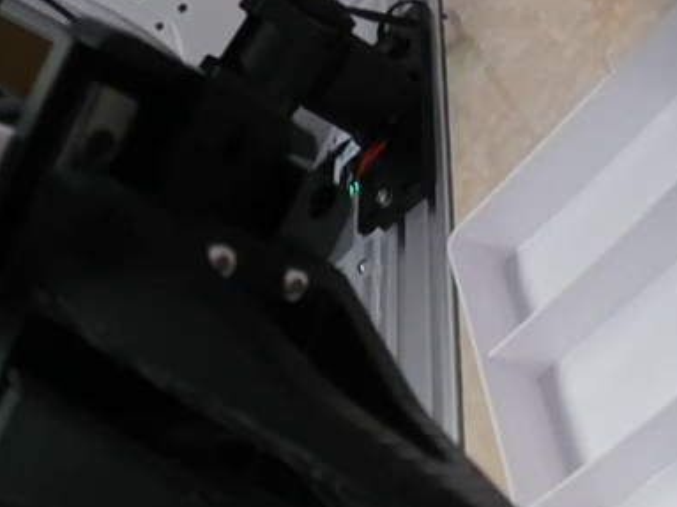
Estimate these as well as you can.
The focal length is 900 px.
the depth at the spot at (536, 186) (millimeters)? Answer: about 433 mm
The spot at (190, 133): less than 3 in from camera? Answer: no
